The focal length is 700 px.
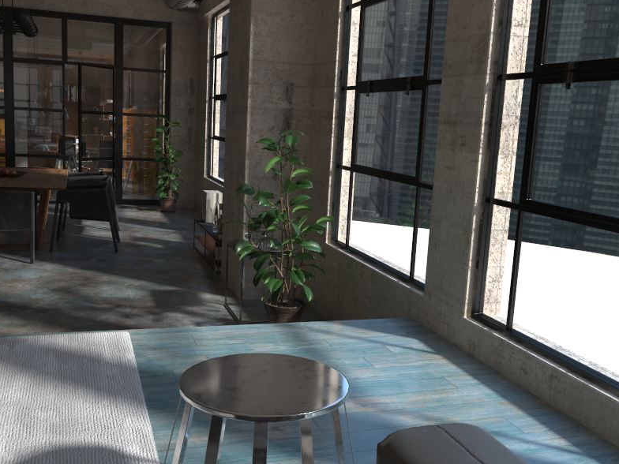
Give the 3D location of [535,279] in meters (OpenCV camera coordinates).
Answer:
(1.06, 0.22, 3.26)

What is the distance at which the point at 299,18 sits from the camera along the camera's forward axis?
238 inches

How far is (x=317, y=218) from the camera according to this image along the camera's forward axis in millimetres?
6045

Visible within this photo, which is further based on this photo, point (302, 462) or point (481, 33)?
point (481, 33)

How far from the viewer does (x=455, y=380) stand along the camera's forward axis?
129 inches

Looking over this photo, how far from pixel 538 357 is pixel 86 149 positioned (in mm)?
9757

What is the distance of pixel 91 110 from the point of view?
1148 centimetres

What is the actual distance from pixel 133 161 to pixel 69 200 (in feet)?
14.5

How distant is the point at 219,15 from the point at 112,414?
879 centimetres

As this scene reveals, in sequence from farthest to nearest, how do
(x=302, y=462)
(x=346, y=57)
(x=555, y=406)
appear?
(x=346, y=57) → (x=555, y=406) → (x=302, y=462)

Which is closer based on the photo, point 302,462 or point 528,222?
point 302,462

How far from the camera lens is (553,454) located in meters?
2.56

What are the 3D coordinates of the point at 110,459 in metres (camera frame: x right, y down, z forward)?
(-0.67, 0.77, 2.35)

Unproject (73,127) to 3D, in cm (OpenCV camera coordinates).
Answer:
(-594, -262, 1772)

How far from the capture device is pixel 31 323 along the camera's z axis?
17.4 feet

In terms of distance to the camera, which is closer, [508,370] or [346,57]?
[508,370]

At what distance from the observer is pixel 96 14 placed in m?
11.5

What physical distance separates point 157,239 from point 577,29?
688cm

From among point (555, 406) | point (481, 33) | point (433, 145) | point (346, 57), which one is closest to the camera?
point (555, 406)

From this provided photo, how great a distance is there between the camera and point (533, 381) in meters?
3.16

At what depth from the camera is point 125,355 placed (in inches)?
132

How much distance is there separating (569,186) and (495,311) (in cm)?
83

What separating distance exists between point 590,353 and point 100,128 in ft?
33.5
